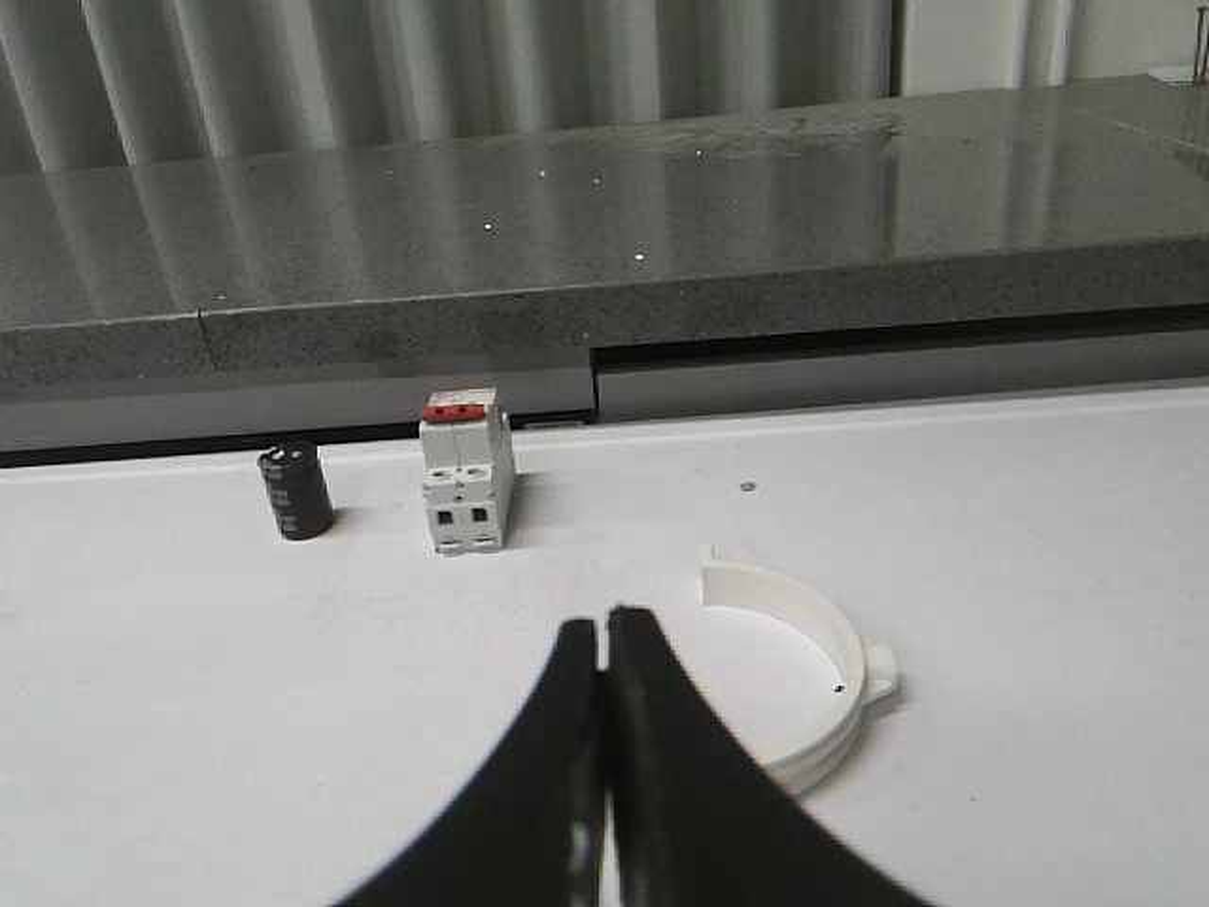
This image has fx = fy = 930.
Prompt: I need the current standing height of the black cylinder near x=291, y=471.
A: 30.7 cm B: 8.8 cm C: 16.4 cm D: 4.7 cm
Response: D

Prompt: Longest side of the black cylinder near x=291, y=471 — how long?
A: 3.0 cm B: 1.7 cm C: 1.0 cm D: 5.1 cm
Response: D

